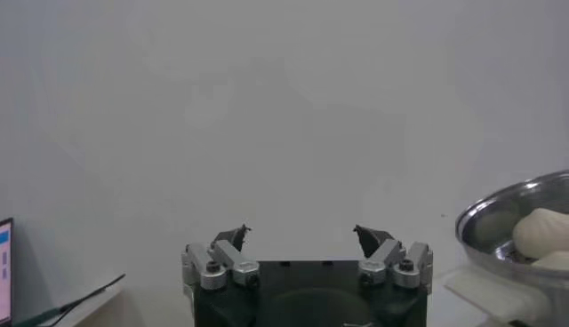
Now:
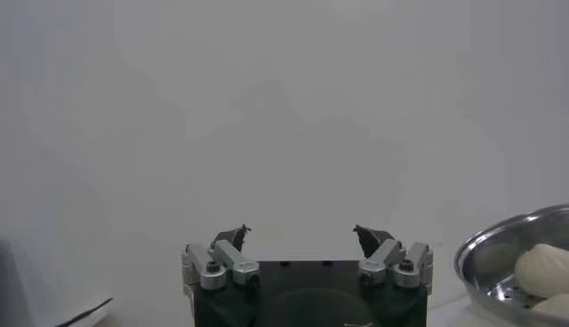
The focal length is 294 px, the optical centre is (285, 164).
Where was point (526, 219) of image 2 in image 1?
[525, 186]
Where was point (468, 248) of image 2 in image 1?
[469, 215]
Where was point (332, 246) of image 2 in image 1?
[336, 221]
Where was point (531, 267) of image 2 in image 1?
[528, 231]
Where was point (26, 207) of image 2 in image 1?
[36, 189]
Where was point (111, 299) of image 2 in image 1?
[124, 275]
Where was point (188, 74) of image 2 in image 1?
[188, 52]
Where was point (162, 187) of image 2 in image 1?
[167, 167]
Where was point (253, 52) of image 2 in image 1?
[254, 29]
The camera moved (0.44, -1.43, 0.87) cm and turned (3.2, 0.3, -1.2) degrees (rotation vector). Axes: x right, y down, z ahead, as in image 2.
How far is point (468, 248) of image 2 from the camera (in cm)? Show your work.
Match in image 1: (469, 215)
Lens distortion: small
Corrected for the turn = (469, 215) rotated by (-3.2, -0.3, 1.2) degrees = (468, 236)
Shift in y = 236 - 248 = -12 px
Pixels from centre = 236 - 164 = 72 px
Depth = (focal length * move down - pixels from centre * move ahead) / shift = (294 * (-1.43) - 72 * 0.87) / (-12) = (-420.42 - 62.64) / (-12) = -483.06 / (-12) = 40.3 cm
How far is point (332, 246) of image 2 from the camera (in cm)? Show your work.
Match in image 1: (336, 221)
Lens distortion: small
Corrected for the turn = (336, 221) rotated by (-3.2, -0.3, 1.2) degrees = (334, 239)
Shift in y = 239 - 246 = -7 px, too small to triangulate
Estimated depth ≈ 67.0 cm
